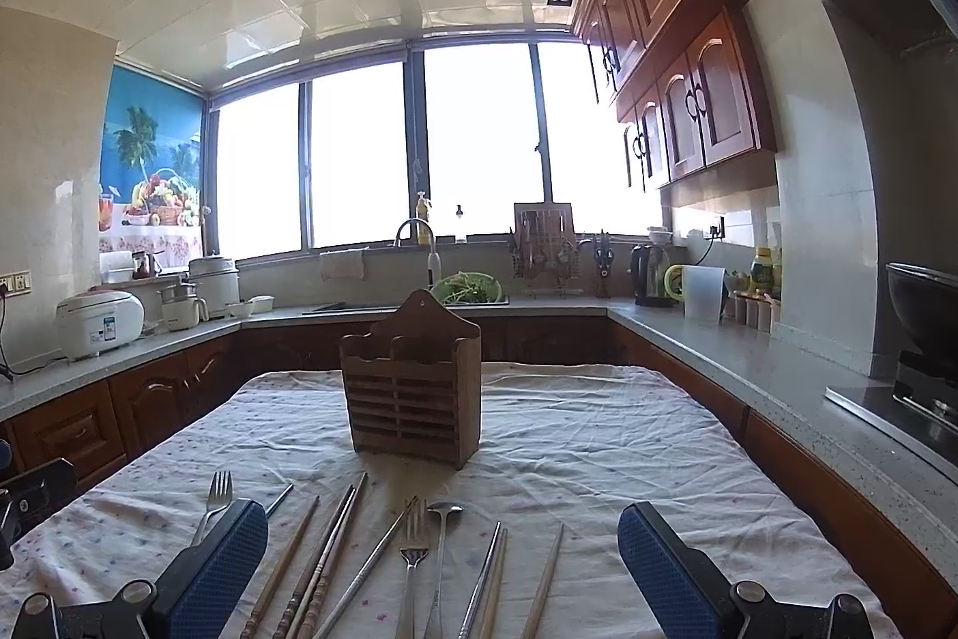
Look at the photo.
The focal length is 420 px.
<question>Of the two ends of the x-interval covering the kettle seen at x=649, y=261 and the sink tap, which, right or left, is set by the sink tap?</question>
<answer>left</answer>
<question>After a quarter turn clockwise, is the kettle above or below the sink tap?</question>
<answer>below</answer>
